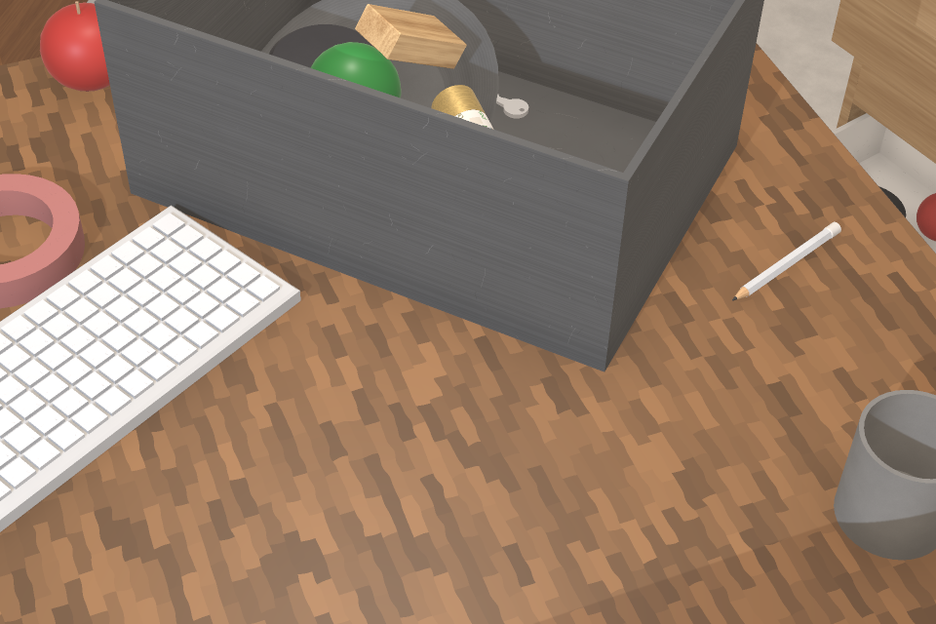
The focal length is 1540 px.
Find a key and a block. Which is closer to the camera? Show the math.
Key: at (513, 107), depth ≈ 120.1 cm
Block: at (409, 36), depth ≈ 105.3 cm
Depths: 105.3 < 120.1
Closer to the camera: block
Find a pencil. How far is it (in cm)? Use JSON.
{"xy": [788, 260], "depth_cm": 108.7}
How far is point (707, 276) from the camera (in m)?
1.09
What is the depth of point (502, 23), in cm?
120.4
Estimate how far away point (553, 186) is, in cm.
93.1
